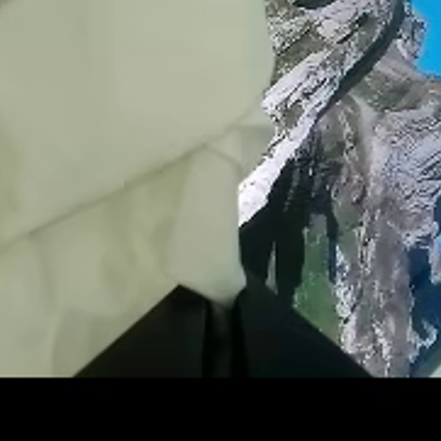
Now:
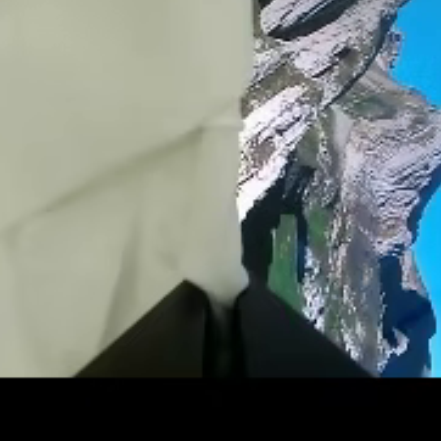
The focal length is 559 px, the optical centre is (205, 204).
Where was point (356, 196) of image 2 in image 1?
[383, 190]
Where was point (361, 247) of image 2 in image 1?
[390, 241]
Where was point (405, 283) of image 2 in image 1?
[433, 276]
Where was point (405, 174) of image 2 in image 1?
[430, 163]
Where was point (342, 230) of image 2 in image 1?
[371, 225]
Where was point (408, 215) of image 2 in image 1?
[434, 205]
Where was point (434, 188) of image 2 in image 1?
out of view
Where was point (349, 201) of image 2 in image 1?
[376, 195]
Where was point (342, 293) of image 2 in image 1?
[373, 289]
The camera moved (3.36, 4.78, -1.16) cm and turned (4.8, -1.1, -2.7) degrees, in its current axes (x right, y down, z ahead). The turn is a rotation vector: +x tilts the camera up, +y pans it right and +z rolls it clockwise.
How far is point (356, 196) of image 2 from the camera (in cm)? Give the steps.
Match in image 1: (383, 190)
Lens distortion: small
Corrected for the turn = (383, 190) rotated by (-4.8, 1.1, 2.7) degrees = (395, 246)
Disparity in y = 246 - 196 = 50 px
Pixels from centre = 246 - 204 = 42 px
Depth = (focal length * move down - pixels from centre * move ahead) / disparity = (559 * 4.78 - 42 * (-1.16)) / 50 = (2672.02 - (-48.72)) / 50 = 2720.74 / 50 = 54.4 cm
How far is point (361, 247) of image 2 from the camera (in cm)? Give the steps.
Match in image 1: (390, 241)
Lens distortion: small
Corrected for the turn = (390, 241) rotated by (-4.8, 1.1, 2.7) degrees = (401, 298)
Disparity in y = 298 - 247 = 51 px
Pixels from centre = 298 - 204 = 94 px
Depth = (focal length * move down - pixels from centre * move ahead) / disparity = (559 * 4.78 - 94 * (-1.16)) / 51 = (2672.02 - (-109.04)) / 51 = 2781.06 / 51 = 54.5 cm
